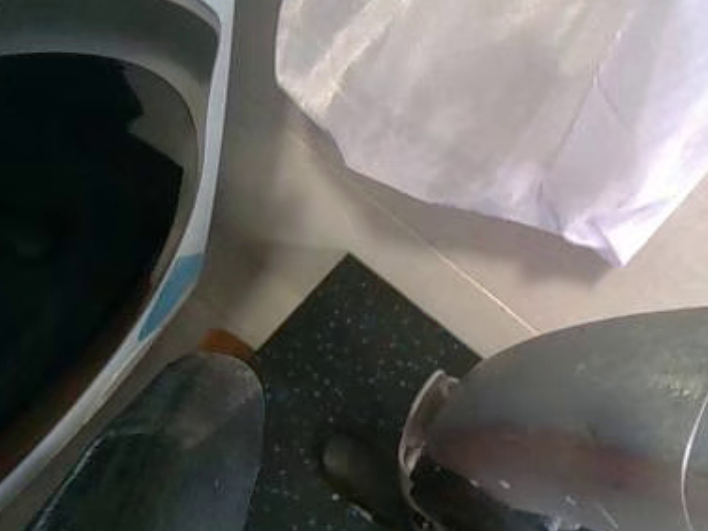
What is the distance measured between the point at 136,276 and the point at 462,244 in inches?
11.20

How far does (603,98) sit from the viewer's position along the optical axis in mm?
358

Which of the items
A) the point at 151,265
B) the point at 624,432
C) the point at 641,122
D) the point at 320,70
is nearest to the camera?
the point at 624,432

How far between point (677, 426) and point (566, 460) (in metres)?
0.063

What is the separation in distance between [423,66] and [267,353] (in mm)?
455

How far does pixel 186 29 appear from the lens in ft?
1.184

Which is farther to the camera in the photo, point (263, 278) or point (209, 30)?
point (263, 278)

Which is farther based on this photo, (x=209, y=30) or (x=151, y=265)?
(x=151, y=265)

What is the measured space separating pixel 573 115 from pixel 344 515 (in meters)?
0.500

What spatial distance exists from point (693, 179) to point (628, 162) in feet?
0.107

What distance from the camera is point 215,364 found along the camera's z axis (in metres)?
0.094

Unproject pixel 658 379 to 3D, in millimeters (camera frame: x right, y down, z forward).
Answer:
(93, 35, 224)

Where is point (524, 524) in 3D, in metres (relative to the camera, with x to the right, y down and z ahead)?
(0.089, 0.136, 0.386)

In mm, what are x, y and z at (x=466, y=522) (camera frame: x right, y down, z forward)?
(62, 142, 408)

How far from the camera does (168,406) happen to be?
0.258ft

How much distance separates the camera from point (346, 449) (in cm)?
74.7

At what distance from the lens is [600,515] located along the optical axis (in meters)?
0.256

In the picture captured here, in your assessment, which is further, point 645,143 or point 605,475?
point 645,143

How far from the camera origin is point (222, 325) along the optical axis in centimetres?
104.7

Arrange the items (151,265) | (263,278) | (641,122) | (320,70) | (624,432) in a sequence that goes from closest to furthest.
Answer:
(624,432)
(641,122)
(320,70)
(151,265)
(263,278)

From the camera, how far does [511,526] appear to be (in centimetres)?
39.0

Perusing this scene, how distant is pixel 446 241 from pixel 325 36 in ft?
1.014

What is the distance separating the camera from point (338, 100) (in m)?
0.459
